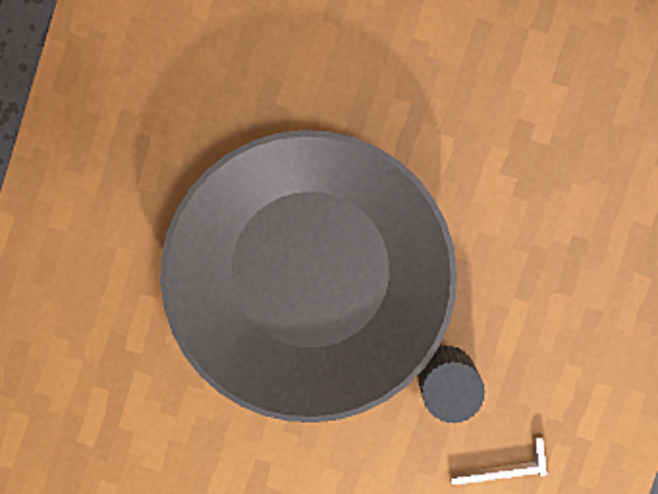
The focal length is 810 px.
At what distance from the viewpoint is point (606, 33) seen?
1.298 feet

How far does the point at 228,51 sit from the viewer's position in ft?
1.314

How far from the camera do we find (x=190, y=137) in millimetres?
409

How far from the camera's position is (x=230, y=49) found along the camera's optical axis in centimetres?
40.0

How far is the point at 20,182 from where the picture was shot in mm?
415

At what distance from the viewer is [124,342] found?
0.429 m

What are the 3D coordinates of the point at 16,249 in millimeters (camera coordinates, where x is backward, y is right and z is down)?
(-421, -161, 1)

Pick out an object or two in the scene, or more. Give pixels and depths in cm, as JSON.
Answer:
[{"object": "hex key", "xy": [508, 469], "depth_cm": 43.2}, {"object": "cap", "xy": [452, 384], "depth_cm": 40.2}, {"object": "plate", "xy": [307, 276], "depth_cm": 41.7}]

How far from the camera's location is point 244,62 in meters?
0.401

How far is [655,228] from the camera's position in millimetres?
413
